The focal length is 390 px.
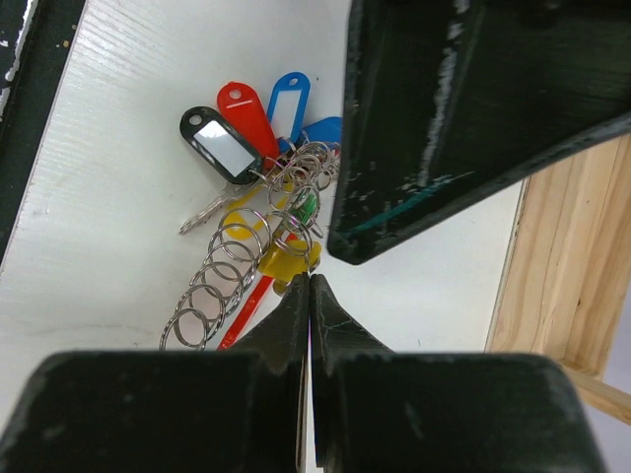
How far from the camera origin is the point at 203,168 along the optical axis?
20.1 centimetres

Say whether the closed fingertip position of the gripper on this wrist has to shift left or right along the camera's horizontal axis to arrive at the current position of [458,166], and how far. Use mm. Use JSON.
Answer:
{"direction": "right", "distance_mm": 36}

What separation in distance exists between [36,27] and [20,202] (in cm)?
7.1

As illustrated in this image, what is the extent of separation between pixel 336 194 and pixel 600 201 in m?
0.553

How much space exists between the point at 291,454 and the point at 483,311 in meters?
0.382

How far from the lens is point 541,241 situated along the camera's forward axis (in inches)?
14.82

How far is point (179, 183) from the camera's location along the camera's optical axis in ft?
0.642

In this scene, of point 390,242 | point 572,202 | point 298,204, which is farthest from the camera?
point 572,202

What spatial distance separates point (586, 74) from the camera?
76mm

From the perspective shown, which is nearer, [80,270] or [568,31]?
[568,31]

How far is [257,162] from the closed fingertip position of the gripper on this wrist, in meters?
0.074

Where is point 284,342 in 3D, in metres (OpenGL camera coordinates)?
(-0.007, -0.022, -0.083)

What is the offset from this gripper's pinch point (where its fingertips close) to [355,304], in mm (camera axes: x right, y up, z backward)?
(32, -33, -139)

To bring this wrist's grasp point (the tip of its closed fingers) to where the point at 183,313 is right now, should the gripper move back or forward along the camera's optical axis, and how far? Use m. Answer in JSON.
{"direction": "forward", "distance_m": 0.057}

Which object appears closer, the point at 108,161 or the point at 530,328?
the point at 108,161

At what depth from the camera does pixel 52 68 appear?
15.7 centimetres

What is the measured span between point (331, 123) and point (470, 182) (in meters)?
0.149

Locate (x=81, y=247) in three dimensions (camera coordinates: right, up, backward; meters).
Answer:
(-0.108, -0.005, -0.176)

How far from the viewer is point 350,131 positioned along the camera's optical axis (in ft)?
0.329

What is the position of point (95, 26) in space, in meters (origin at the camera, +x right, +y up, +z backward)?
(-0.094, 0.090, -0.162)

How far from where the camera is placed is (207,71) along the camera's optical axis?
0.192 m

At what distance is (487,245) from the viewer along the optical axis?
0.378 metres

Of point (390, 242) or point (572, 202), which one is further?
point (572, 202)

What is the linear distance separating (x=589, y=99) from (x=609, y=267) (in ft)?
1.840

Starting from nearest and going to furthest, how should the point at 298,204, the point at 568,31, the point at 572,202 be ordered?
the point at 568,31 < the point at 298,204 < the point at 572,202

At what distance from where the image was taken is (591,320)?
528 millimetres

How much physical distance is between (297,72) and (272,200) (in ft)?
0.250
